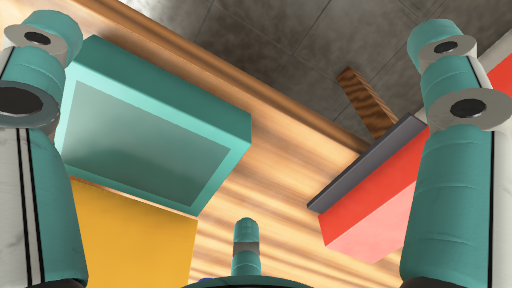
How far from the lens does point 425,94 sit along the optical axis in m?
0.103

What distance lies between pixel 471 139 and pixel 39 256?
0.110 meters

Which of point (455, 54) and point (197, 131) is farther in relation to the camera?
point (197, 131)

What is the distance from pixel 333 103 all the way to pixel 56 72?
45.86 inches

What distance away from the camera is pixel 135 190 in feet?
1.006

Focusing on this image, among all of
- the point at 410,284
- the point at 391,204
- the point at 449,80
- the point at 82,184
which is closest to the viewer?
the point at 410,284

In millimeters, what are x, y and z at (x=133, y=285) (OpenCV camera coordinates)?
(-115, 132, 245)

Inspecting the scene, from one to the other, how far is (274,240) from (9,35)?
0.460m

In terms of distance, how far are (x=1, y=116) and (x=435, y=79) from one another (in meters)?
0.142

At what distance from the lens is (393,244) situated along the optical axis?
0.385 m

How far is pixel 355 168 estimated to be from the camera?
361 millimetres

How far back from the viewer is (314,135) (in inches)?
13.28

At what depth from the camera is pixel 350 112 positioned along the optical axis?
1204 millimetres

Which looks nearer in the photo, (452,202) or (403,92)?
(452,202)

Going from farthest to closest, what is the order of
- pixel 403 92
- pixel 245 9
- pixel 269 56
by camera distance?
pixel 403 92, pixel 269 56, pixel 245 9

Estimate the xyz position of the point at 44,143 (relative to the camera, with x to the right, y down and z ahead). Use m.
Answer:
(-0.060, 0.000, 0.074)

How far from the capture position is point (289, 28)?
976 millimetres

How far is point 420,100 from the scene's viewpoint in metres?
1.173

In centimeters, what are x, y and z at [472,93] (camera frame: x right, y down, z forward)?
(7.0, -1.6, 8.5)

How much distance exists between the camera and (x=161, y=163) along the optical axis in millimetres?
282

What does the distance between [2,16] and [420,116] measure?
4.447 ft

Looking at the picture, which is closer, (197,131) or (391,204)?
(197,131)

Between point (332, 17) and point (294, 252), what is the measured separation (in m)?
0.832
